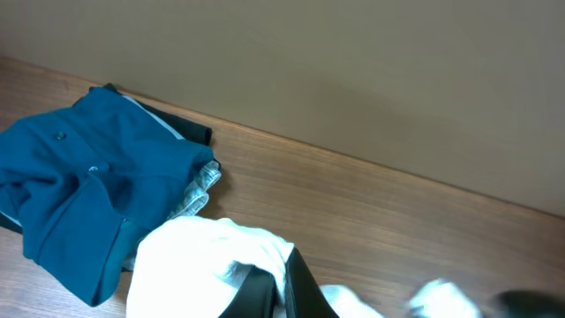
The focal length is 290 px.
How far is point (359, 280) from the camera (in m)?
0.49
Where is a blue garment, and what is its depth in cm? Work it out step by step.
Location: (79, 185)
Edges: (25, 255), (137, 106)
Apparent size = sqrt((137 - 25)^2 + (255 - 106)^2) = 186 px
Real size ≈ 24.5 cm
Distance from the camera = focal length * real size / apparent size = 290 * 24.5 / 186 = 38.2 cm
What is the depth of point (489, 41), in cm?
33.4
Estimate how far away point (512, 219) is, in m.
0.63
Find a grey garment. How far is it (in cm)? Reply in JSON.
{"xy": [199, 191], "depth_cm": 42.1}
